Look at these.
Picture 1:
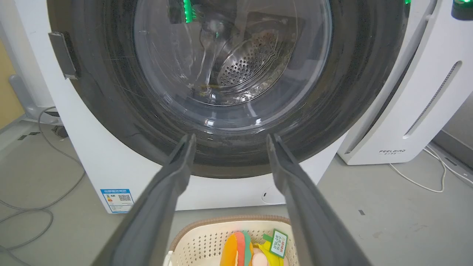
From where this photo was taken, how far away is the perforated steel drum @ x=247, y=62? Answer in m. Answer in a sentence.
Measured from the camera, the perforated steel drum @ x=247, y=62 is 0.356 metres away.

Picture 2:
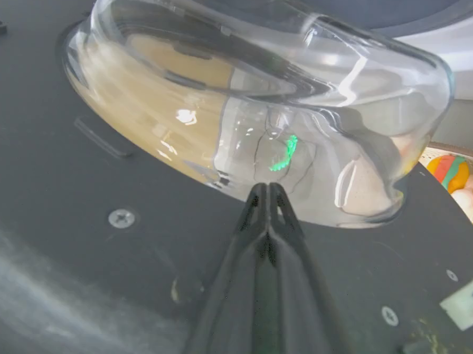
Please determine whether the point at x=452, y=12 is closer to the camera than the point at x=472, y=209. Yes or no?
yes

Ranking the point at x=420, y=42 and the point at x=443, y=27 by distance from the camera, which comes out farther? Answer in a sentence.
Comparing the point at x=443, y=27 and the point at x=420, y=42, the more distant object is the point at x=420, y=42.

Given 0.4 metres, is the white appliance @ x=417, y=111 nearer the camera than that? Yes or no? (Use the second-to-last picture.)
no

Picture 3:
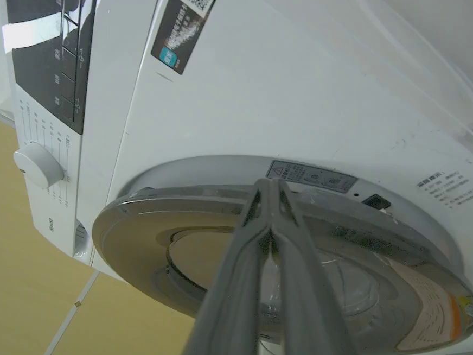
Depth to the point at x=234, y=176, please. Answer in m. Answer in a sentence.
Relative to the camera, the point at x=234, y=176 sits at a depth of 0.245 metres.

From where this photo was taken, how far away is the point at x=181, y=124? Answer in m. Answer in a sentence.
The z-distance from the camera to the point at x=181, y=124 is 0.240 metres.

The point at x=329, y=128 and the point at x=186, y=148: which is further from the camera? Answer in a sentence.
Between the point at x=329, y=128 and the point at x=186, y=148, the greater distance from the camera belongs to the point at x=186, y=148.

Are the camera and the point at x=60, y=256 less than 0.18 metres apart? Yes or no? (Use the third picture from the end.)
no

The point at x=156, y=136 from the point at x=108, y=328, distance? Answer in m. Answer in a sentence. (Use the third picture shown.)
The point at x=156, y=136 and the point at x=108, y=328 sit about 1.034 metres from each other.

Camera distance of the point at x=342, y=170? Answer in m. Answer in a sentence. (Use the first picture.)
From the lens, the point at x=342, y=170 is about 0.787 metres away.

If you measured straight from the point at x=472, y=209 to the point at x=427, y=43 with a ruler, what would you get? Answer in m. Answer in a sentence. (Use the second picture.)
The point at x=472, y=209 and the point at x=427, y=43 sit about 0.292 metres from each other.

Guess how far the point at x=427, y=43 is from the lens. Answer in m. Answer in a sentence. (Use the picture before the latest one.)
The estimated depth of the point at x=427, y=43 from the camera is 0.262 metres.

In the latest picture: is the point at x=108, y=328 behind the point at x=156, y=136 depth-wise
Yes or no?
yes

